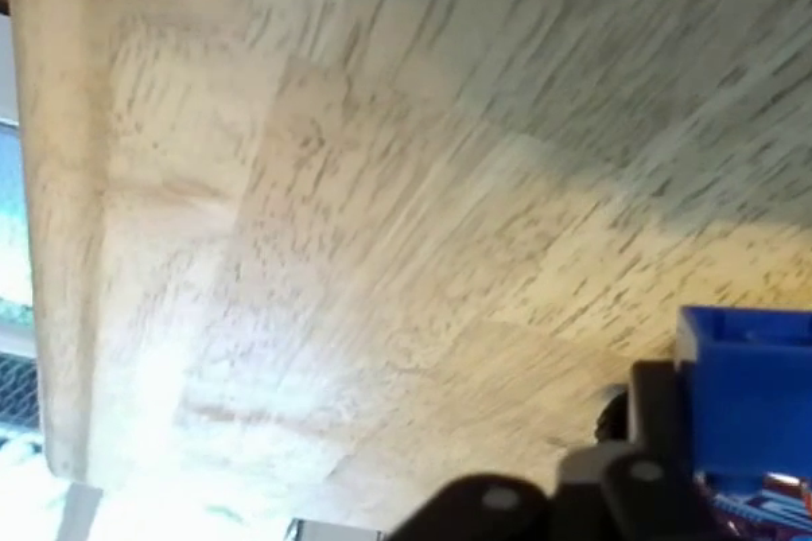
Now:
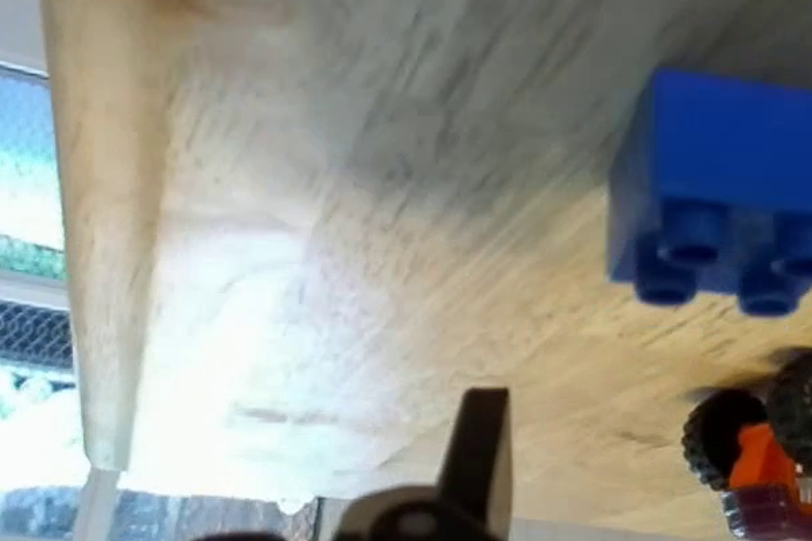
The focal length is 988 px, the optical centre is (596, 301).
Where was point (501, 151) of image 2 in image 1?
[398, 118]
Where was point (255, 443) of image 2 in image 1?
[205, 448]
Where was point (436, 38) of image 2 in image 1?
[331, 4]
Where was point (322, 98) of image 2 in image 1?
[242, 62]
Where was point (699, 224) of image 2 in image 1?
moved
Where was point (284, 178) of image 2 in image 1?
[215, 143]
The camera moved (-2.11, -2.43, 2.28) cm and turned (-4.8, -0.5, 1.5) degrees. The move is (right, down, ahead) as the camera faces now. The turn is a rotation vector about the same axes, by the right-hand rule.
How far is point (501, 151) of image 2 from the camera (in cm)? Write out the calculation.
In image 1: (398, 118)
Lens distortion: small
Corrected for the turn = (398, 118) rotated by (4.8, 0.5, -1.5) degrees = (397, 37)
Shift in y = 37 - 151 = -114 px
Pixels from centre = 37 - 301 = -264 px
Depth = (focal length · move down - pixels from centre · move ahead) / shift = (988 · (-2.43) - (-264) · 2.28) / (-114) = (-2400.84 - (-601.92)) / (-114) = -1798.92 / (-114) = 15.8 cm
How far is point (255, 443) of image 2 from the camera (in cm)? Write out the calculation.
In image 1: (205, 448)
Lens distortion: small
Corrected for the turn = (205, 448) rotated by (4.8, 0.5, -1.5) degrees = (221, 374)
Shift in y = 374 - 443 = -69 px
Pixels from centre = 374 - 301 = 73 px
Depth = (focal length · move down - pixels from centre · move ahead) / shift = (988 · (-2.43) - 73 · 2.28) / (-69) = (-2400.84 - 166.44) / (-69) = -2567.28 / (-69) = 37.2 cm
